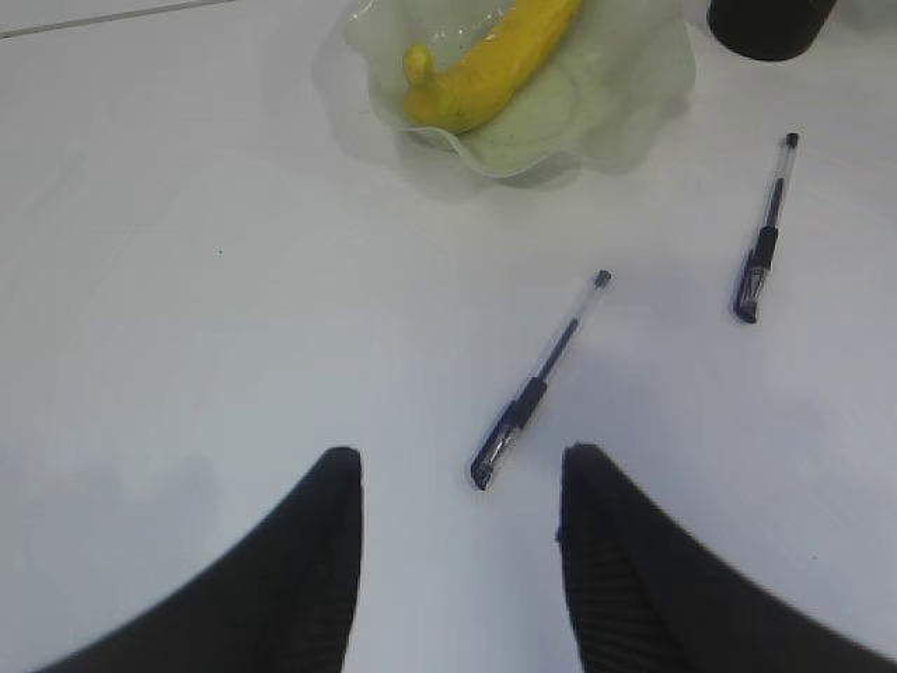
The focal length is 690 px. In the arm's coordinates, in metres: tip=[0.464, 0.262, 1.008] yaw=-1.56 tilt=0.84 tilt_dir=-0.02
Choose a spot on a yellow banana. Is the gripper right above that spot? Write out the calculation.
Yellow banana: pixel (459, 98)
Going straight down, the gripper lands at: (439, 603)
Offset right in the picture ≈ 0.007 m
Offset up in the picture ≈ 0.279 m
Picture right, in the arm's axes = (cos(yaw), sin(yaw)) = (cos(-1.56), sin(-1.56)) = (0.011, -1.000)
Picture up, in the arm's axes = (-sin(yaw), cos(yaw)) = (1.000, 0.011)
Move = offset right × picture right + offset up × picture up = 0.007 × (0.011, -1.000) + 0.279 × (1.000, 0.011) = (0.279, -0.004) m
Target = tip + move = (0.464, 0.262) + (0.279, -0.004) = (0.743, 0.258) m
Distance to move = √(0.279² + (-0.004)²) = 0.279 m
Lined up (within 0.02 m)? 0.279 ≥ 0.02, so no
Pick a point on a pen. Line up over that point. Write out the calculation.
Pen: pixel (522, 407)
Going straight down, the gripper lands at: (439, 603)
Offset right in the picture ≈ 0.043 m
Offset up in the picture ≈ 0.097 m
Picture right, in the arm's axes = (cos(yaw), sin(yaw)) = (cos(-1.56), sin(-1.56)) = (0.011, -1.000)
Picture up, in the arm's axes = (-sin(yaw), cos(yaw)) = (1.000, 0.011)
Move = offset right × picture right + offset up × picture up = 0.043 × (0.011, -1.000) + 0.097 × (1.000, 0.011) = (0.097, -0.042) m
Target = tip + move = (0.464, 0.262) + (0.097, -0.042) = (0.561, 0.220) m
Distance to move = √(0.097² + (-0.042)²) = 0.106 m
Lined up to begin with (within 0.02 m)? 0.106 ≥ 0.02, so no
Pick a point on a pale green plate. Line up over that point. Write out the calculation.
Pale green plate: pixel (596, 101)
Going straight down, the gripper lands at: (439, 603)
Offset right in the picture ≈ 0.102 m
Offset up in the picture ≈ 0.319 m
Picture right, in the arm's axes = (cos(yaw), sin(yaw)) = (cos(-1.56), sin(-1.56)) = (0.011, -1.000)
Picture up, in the arm's axes = (-sin(yaw), cos(yaw)) = (1.000, 0.011)
Move = offset right × picture right + offset up × picture up = 0.102 × (0.011, -1.000) + 0.319 × (1.000, 0.011) = (0.320, -0.098) m
Target = tip + move = (0.464, 0.262) + (0.320, -0.098) = (0.784, 0.164) m
Distance to move = √(0.320² + (-0.098)²) = 0.335 m
Lined up to begin with (within 0.02 m)? 0.335 ≥ 0.02, so no
